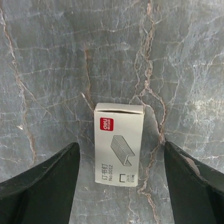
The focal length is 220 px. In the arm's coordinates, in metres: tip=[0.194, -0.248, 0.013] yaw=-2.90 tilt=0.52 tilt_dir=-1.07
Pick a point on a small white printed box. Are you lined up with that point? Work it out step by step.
Small white printed box: at (118, 144)
Going straight down, the gripper lands at: (121, 146)
Error right in the image ≈ 0.001 m
Error up in the image ≈ 0.008 m
Image right, in the arm's axes = (cos(yaw), sin(yaw)) = (cos(-2.90), sin(-2.90)) = (-0.971, -0.239)
Image up, in the arm's axes = (-sin(yaw), cos(yaw)) = (0.239, -0.971)
Move = error right · image right + error up · image up = 0.001 · (-0.971, -0.239) + 0.008 · (0.239, -0.971) = (0.001, -0.008) m
Target = tip + move = (0.194, -0.248) + (0.001, -0.008) = (0.195, -0.256) m
Distance to move = √(0.001² + (-0.008)²) = 0.008 m
Lined up (within 0.02 m)? 0.008 < 0.02, so yes
